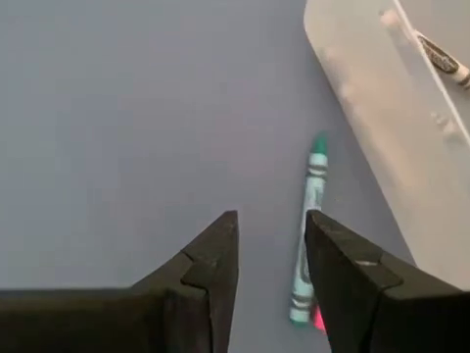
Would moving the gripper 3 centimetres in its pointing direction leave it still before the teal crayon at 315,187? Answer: yes
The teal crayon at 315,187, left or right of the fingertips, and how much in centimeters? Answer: right 2.5 centimetres
